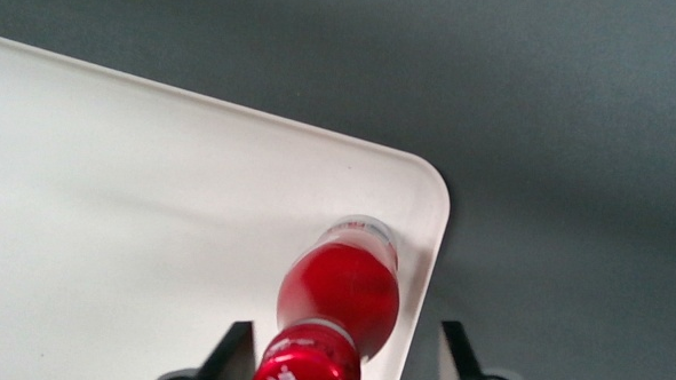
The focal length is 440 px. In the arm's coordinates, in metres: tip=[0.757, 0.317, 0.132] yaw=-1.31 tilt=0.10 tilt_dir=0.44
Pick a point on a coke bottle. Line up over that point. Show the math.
Coke bottle: pixel (339, 309)
Going straight down, the gripper lands at: (341, 339)
Gap right in the picture: about -0.002 m
Gap up in the picture: about 0.007 m
Picture right, in the arm's axes = (cos(yaw), sin(yaw)) = (cos(-1.31), sin(-1.31)) = (0.258, -0.966)
Picture up, in the arm's axes = (-sin(yaw), cos(yaw)) = (0.966, 0.258)
Move = gap right * picture right + gap up * picture up = -0.002 * (0.258, -0.966) + 0.007 * (0.966, 0.258) = (0.006, 0.004) m
Target = tip + move = (0.757, 0.317) + (0.006, 0.004) = (0.763, 0.321) m
Length of the move = sqrt(0.006^2 + 0.004^2) = 0.007 m
Lined up already (within 0.02 m)? 0.007 < 0.02, so yes
